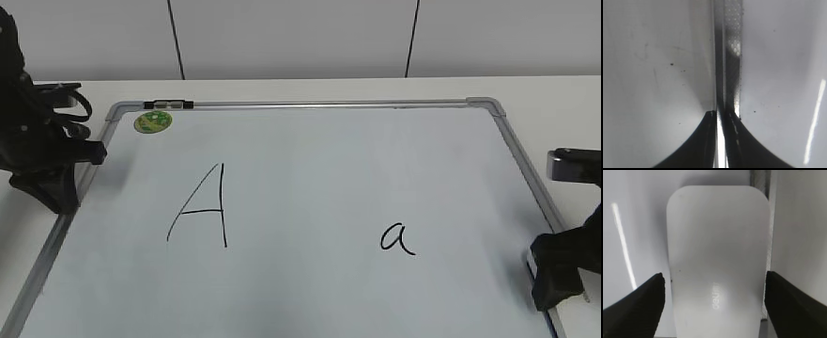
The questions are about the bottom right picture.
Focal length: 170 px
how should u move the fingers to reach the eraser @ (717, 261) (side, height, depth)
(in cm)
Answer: 0.2 cm right, then 1.8 cm up, then 0.1 cm forward
